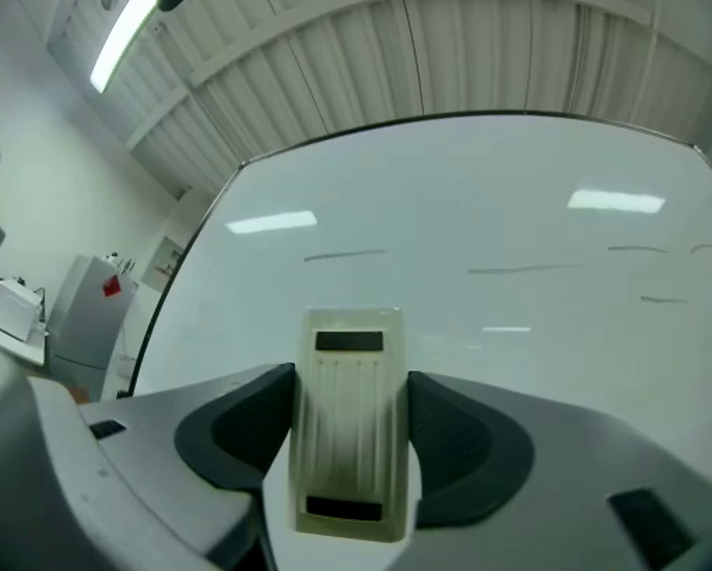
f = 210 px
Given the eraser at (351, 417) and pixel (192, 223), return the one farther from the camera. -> Pixel (192, 223) is the farther one.
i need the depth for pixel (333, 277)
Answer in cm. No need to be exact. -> That's 21 centimetres.
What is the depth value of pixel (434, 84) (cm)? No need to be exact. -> I'd say 95 centimetres.
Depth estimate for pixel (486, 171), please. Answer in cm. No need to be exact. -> Around 21 centimetres.
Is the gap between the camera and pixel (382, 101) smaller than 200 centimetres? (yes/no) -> Yes
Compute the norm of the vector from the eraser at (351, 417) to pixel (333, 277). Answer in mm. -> Looks like 144 millimetres.
